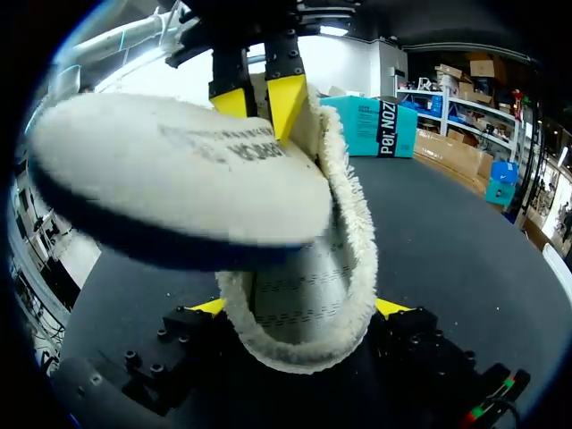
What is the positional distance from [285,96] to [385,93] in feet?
12.90

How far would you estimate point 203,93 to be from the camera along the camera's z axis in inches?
88.10

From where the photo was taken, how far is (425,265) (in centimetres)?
13.6

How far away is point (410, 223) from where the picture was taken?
0.617ft

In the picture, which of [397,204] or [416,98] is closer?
[397,204]

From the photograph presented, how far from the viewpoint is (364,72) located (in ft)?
8.04

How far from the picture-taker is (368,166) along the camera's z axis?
1.159 ft

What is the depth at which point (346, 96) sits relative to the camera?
1.077ft

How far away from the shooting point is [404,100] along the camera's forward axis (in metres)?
2.45

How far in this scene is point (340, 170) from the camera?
0.10 m

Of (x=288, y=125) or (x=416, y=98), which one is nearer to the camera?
(x=288, y=125)

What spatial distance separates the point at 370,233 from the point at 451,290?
0.11 meters

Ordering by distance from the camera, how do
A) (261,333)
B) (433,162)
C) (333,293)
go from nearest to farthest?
(261,333) < (333,293) < (433,162)

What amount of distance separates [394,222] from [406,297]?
0.328 ft

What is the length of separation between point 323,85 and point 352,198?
11.198 feet

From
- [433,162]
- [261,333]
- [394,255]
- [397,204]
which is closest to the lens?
[261,333]

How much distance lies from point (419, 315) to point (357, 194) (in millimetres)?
70

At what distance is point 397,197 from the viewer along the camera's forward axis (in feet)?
0.79

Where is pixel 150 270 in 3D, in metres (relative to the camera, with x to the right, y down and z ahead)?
(-0.139, 0.041, 0.135)

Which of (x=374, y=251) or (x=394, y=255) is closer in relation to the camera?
(x=374, y=251)

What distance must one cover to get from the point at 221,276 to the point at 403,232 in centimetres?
17.5

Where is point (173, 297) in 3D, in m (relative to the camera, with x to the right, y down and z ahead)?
(-0.096, 0.054, 0.115)

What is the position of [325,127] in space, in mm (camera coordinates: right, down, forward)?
(17, -59, 99)
